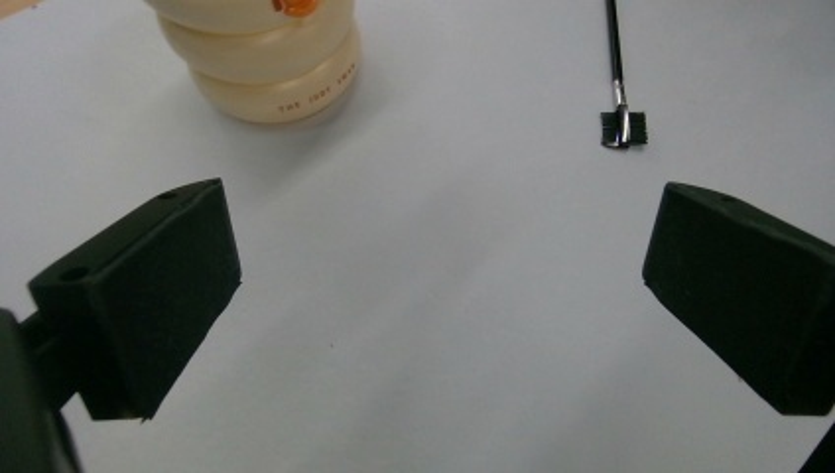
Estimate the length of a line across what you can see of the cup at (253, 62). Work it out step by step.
Real size ≈ 9.2 cm
Endpoints: (186, 62), (359, 62)
Size in pixels = 359 - 186 = 173 px
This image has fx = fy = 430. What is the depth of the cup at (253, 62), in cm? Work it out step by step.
Distance from the camera = focal length * real size / size in pixels = 430 * 9.2 / 173 = 22.9 cm
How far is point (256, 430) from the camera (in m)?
0.189
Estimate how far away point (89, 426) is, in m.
0.188
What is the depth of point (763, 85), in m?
0.275
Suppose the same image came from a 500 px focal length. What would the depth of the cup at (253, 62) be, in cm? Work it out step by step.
Distance from the camera = focal length * real size / size in pixels = 500 * 9.2 / 173 = 26.6 cm
